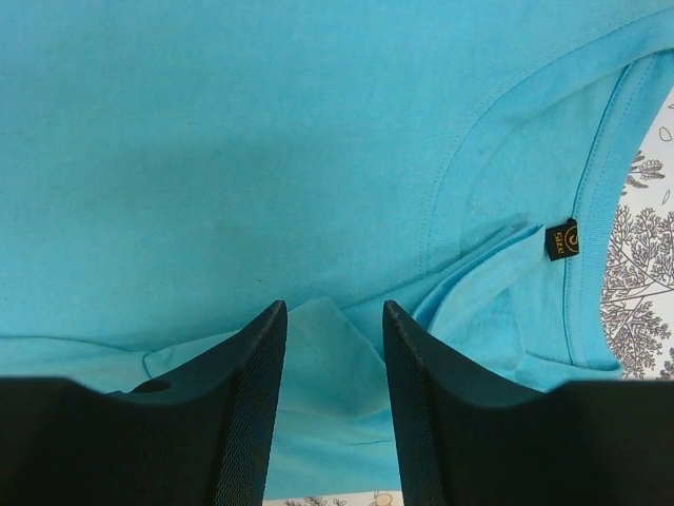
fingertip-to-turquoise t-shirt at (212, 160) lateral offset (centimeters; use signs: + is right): -5
